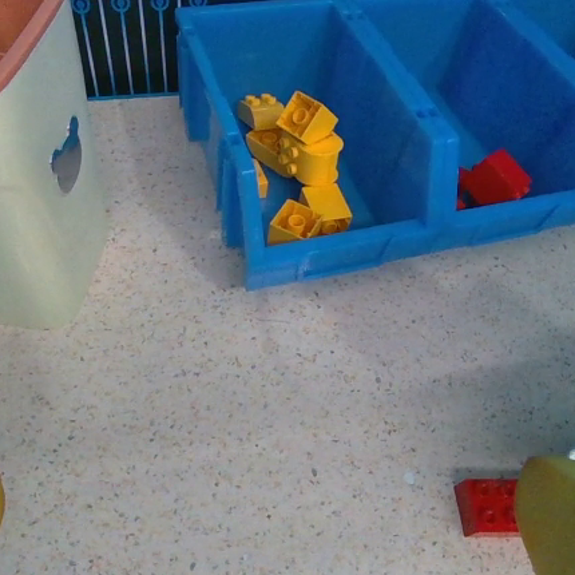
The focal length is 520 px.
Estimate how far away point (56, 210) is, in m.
0.315
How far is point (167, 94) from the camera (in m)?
0.555
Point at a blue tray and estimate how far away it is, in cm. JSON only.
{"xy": [544, 70], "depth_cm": 43.6}
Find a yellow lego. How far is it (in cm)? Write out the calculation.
Location: (306, 119)
Opposite edges: (286, 105), (329, 134)
Span in pixels = √((329 - 286)² + (134 - 105)²) = 52 px
Physical span ≈ 4.4 cm
Distance = focal length × physical span / span in pixels = 520 × 4.4 / 52 = 44.0 cm
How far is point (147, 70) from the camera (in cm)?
55.5
